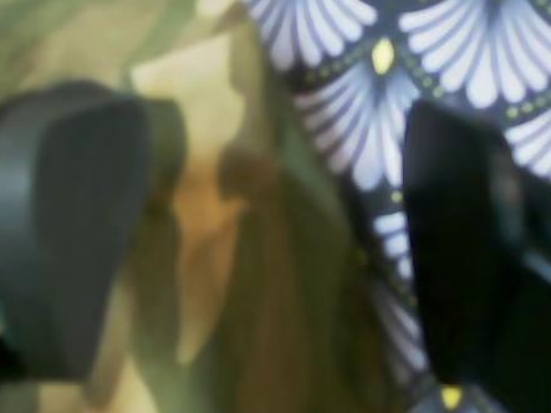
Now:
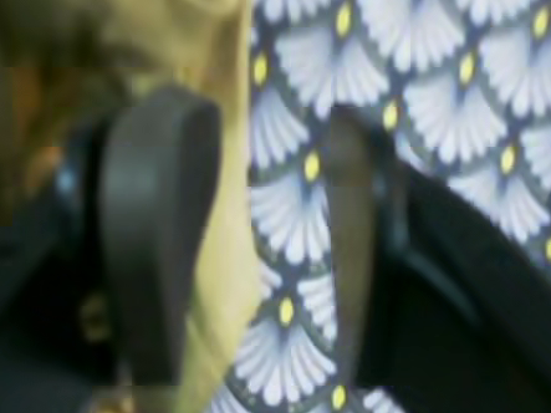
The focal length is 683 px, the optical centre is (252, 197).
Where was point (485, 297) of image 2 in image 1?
on the gripper
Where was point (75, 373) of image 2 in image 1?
on the gripper
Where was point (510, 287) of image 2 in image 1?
on the gripper
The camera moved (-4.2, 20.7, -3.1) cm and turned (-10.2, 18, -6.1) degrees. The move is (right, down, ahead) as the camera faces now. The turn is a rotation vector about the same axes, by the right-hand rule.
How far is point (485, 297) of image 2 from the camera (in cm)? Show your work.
In image 1: it moves with the camera, so can't triangulate
Estimated depth ≈ 7.3 cm
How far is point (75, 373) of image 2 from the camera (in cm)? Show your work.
In image 1: it moves with the camera, so can't triangulate
Estimated depth ≈ 9.1 cm
